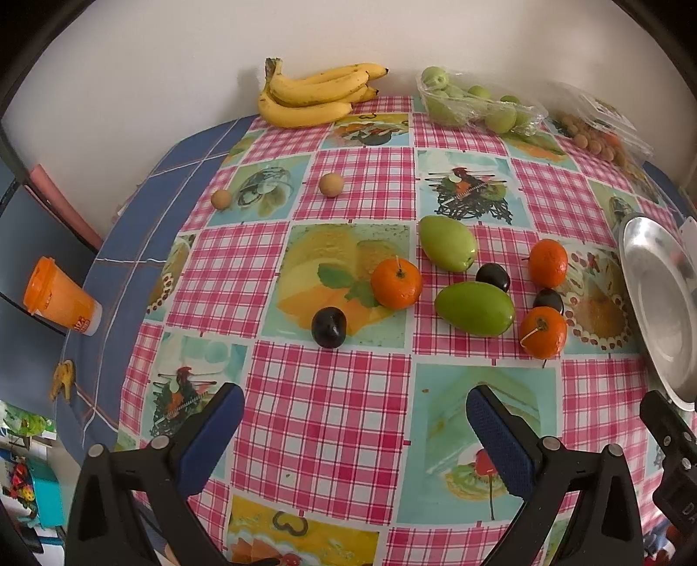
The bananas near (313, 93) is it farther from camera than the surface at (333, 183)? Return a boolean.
True

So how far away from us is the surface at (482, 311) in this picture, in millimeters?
159

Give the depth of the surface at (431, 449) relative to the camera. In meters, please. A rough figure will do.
0.15

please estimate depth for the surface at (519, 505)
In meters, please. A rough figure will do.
0.12

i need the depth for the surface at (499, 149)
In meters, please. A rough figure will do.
0.26

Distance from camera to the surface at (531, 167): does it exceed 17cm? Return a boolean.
True

